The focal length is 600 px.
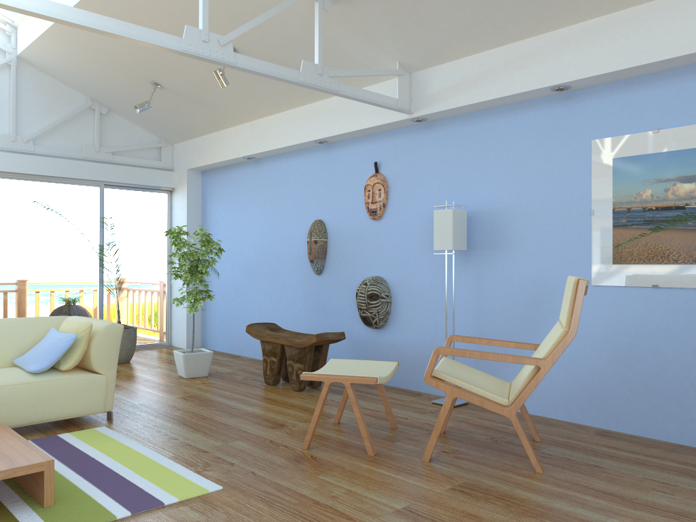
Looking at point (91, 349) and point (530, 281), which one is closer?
point (91, 349)

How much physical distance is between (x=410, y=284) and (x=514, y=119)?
1550 mm

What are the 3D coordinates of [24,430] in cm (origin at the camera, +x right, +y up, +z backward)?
(-202, -106, -377)

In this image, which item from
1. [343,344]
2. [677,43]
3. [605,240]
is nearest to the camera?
[677,43]

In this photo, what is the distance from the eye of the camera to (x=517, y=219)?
4.29 m

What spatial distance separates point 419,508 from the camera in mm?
2582

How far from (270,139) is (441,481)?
13.6 feet

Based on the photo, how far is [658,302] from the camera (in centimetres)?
360

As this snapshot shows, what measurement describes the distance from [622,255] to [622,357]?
2.07 feet

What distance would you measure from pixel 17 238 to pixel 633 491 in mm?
6194

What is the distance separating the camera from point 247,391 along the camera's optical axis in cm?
494

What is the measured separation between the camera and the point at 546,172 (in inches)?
162

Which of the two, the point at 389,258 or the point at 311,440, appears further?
the point at 389,258

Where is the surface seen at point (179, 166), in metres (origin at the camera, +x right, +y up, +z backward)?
(-2.11, 1.18, -7.52)

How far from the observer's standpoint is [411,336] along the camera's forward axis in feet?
16.4

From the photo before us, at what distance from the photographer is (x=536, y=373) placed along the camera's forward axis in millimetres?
3079

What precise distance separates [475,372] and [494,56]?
2195 millimetres

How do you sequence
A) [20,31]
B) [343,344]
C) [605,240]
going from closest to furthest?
1. [605,240]
2. [343,344]
3. [20,31]

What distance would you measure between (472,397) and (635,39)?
2.29m

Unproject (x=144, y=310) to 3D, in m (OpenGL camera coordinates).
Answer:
(-2.51, -0.62, -7.44)

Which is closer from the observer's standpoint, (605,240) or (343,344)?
(605,240)

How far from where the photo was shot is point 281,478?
9.62ft

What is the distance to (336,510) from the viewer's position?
255cm
